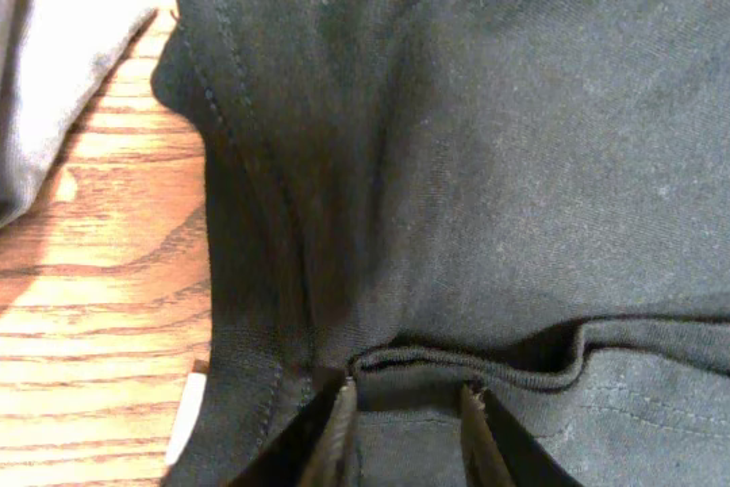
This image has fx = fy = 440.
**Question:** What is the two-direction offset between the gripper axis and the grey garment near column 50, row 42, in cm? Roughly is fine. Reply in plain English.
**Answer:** Aligning the claw with the grey garment near column 50, row 42 in the end effector's frame takes 7 cm left and 7 cm up.

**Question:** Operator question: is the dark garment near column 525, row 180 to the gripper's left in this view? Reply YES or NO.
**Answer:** NO.

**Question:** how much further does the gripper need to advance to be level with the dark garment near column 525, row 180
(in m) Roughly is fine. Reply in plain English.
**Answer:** Depth-wise, along the approach, the dark garment near column 525, row 180 lies in front of the fingers by 0.03 m.

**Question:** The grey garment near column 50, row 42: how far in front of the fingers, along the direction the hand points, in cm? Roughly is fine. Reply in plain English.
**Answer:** The approach depth from the fingertips to the grey garment near column 50, row 42 is about 2 cm.

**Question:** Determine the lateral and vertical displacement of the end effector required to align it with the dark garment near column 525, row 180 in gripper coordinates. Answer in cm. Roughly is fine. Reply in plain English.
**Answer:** In the tool frame, pointing the fingers straight at the dark garment near column 525, row 180 calls for a shift of 3 cm right and 4 cm up.

